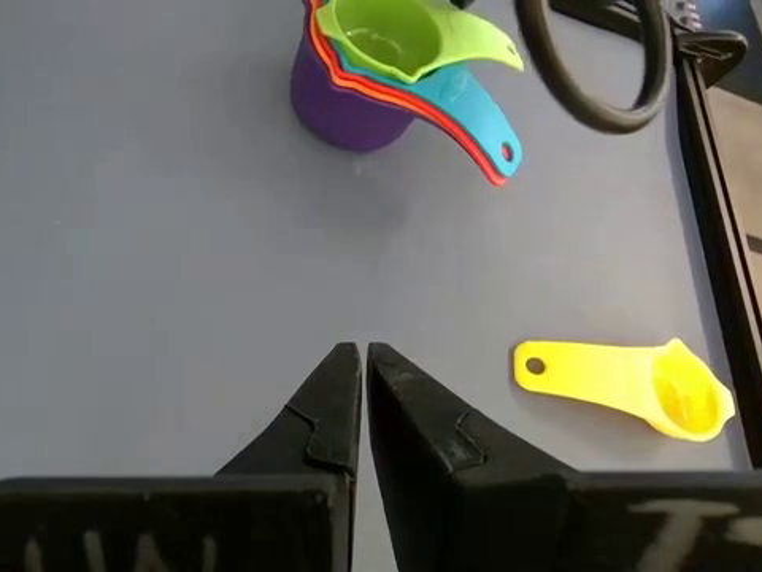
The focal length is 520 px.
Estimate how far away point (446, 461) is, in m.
0.062
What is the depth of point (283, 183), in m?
0.292
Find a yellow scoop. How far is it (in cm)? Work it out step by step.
Pixel: (653, 382)
Endpoints: (532, 341), (732, 406)
Size in the image = √((732 - 532)² + (406 - 341)²) = 210 px
True size ≈ 12.5 cm
Distance = focal length × true size / size in the image = 520 × 12.5 / 210 = 31.0 cm
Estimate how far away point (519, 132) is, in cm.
37.1
